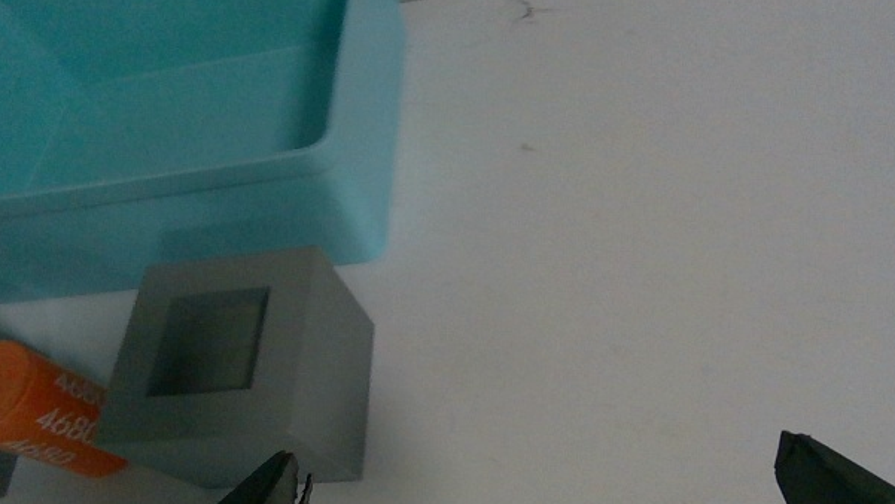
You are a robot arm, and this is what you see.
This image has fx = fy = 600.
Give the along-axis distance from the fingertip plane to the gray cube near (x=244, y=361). 0.142 metres
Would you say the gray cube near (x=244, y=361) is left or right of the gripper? left
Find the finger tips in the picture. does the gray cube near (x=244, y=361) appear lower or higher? higher
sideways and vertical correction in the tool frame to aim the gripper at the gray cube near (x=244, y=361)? left by 0.106 metres and down by 0.076 metres
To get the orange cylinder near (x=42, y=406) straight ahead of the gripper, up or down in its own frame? down
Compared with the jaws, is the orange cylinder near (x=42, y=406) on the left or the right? left
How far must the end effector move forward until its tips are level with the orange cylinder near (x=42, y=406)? 0.142 metres
